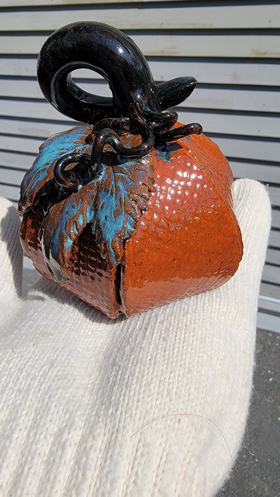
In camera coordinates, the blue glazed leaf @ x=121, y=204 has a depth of 0.198 m.
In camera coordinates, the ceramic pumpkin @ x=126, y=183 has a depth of 0.200 m.
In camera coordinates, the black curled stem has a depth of 0.207 m.
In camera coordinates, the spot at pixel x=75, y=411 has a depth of 0.196 m.
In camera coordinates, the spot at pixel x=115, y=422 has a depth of 0.191 m.
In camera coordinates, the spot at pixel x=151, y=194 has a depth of 0.205 m.
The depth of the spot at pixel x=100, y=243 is 0.201 m.
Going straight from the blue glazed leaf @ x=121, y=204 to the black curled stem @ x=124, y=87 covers 0.050 m.
